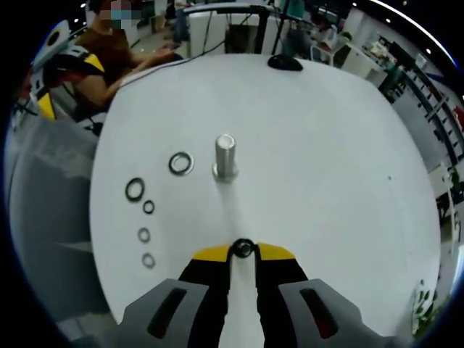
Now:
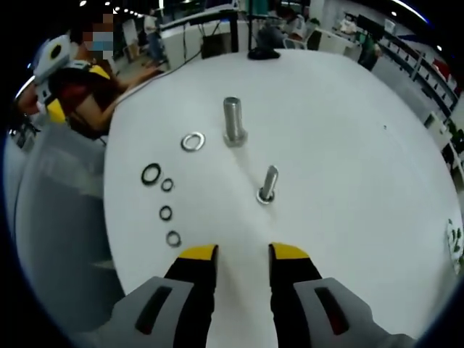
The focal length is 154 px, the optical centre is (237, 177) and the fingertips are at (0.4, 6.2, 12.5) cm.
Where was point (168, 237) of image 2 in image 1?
[144, 258]
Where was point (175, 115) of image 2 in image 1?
[170, 123]
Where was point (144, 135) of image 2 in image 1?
[135, 139]
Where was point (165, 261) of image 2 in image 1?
[141, 279]
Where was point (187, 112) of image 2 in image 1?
[184, 121]
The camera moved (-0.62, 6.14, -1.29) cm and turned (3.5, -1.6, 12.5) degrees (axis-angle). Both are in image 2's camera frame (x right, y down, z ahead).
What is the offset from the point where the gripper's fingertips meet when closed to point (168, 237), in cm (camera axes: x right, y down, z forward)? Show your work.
Match in image 1: (144, 258)
Lens distortion: too large to triangulate
Depth ≈ 15.2 cm
Right of the camera ≈ -7.7 cm
Down from the camera ≈ 6.7 cm
Offset = (right, down, depth) − fingertips = (-7.7, 6.7, 15.2) − (0.4, 6.2, 12.5) = (-8.1, 0.5, 2.7) cm
Between the fingers? no
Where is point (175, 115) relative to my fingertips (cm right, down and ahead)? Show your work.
Match in image 1: (170, 123)
Lens distortion: too large to triangulate
Depth ≈ 24.7 cm
Right of the camera ≈ -11.2 cm
Down from the camera ≈ -11.1 cm
Offset = (right, down, depth) − fingertips = (-11.2, -11.1, 24.7) − (0.4, 6.2, 12.5) = (-11.6, -17.3, 12.2) cm
Between the fingers? no
